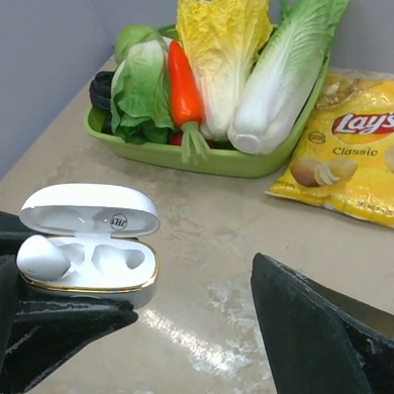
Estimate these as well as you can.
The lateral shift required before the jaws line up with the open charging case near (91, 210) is 16 millimeters left.
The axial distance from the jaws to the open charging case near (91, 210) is 13 millimeters.
